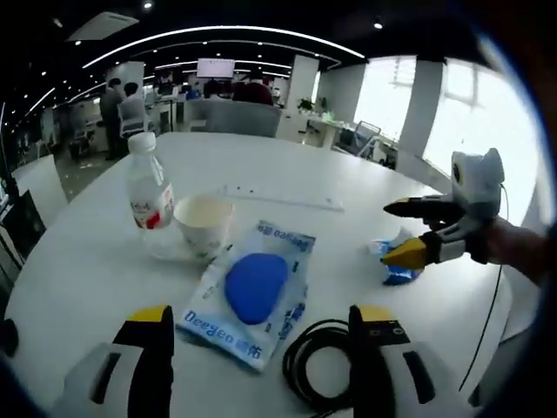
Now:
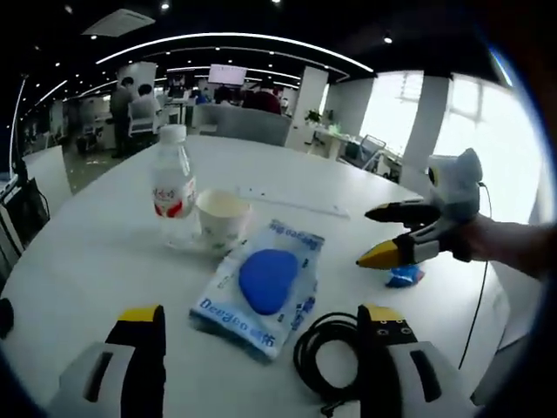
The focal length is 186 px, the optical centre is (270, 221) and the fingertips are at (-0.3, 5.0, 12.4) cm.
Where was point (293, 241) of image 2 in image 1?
[282, 243]
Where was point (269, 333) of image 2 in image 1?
[256, 344]
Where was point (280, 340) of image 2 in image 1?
[267, 352]
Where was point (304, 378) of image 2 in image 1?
[294, 388]
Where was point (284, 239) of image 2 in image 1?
[272, 241]
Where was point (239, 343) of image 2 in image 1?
[227, 355]
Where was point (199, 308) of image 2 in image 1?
[184, 322]
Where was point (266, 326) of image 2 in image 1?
[253, 336]
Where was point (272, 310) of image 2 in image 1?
[260, 319]
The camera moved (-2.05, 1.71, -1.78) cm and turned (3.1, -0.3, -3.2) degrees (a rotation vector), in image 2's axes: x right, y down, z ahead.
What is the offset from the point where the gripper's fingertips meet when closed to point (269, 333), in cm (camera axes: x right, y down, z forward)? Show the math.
In image 1: (256, 344)
Lens distortion: too large to triangulate
Estimated depth: about 17.9 cm
Right of the camera: about -0.1 cm
Down from the camera: about 12.4 cm
From the fingertips = (right, down, depth) - fingertips = (-0.1, 12.4, 17.9) - (-0.3, 5.0, 12.4) = (0.2, 7.4, 5.5) cm
Between the fingers? no
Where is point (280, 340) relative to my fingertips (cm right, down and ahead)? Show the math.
In image 1: (267, 352)
Lens distortion: too large to triangulate
Estimated depth: about 17.2 cm
Right of the camera: about 1.1 cm
Down from the camera: about 13.0 cm
From the fingertips = (right, down, depth) - fingertips = (1.1, 13.0, 17.2) - (-0.3, 5.0, 12.4) = (1.4, 8.0, 4.8) cm
Between the fingers? no
